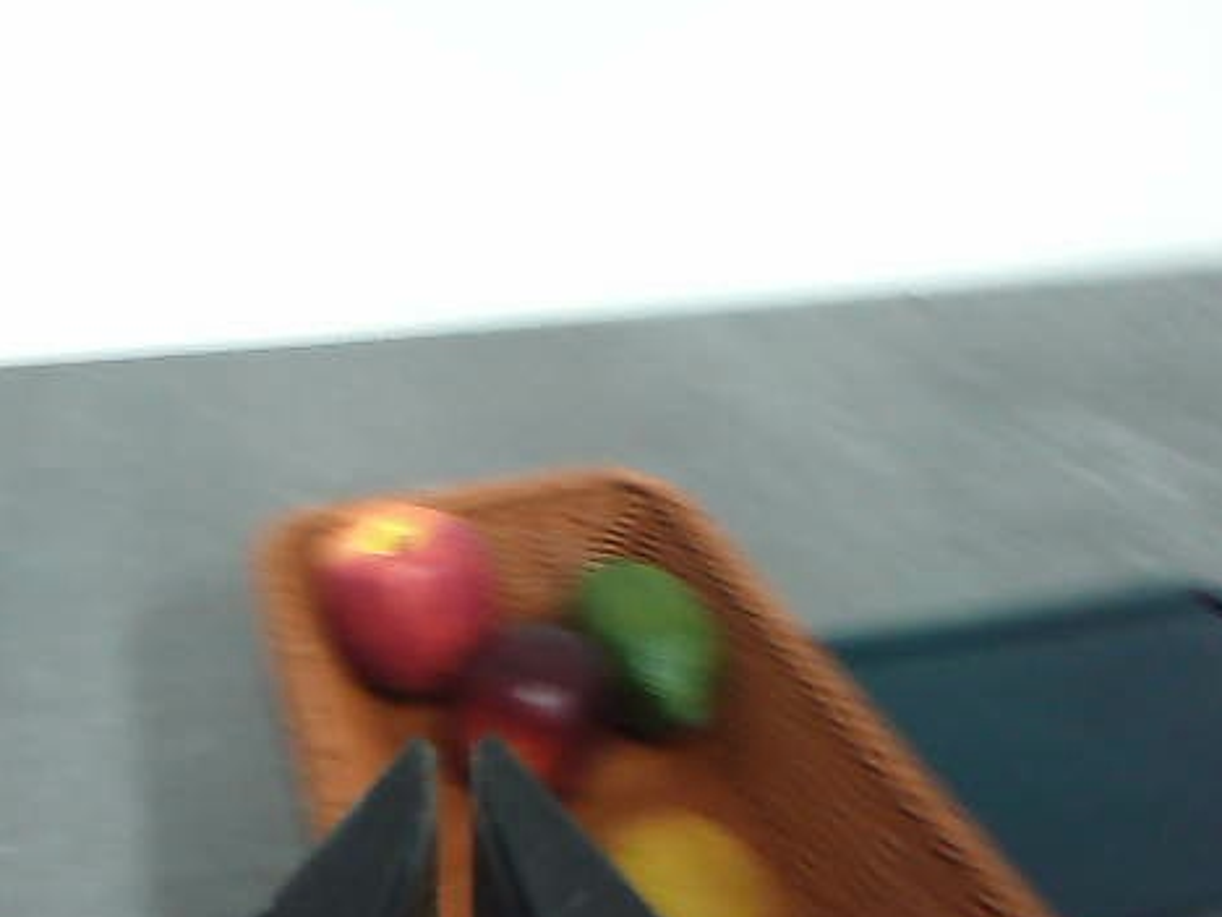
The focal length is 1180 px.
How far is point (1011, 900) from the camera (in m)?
0.344
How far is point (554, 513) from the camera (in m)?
0.541
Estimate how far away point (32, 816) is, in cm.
44.5
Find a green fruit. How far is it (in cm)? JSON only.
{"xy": [641, 612], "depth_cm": 46.0}
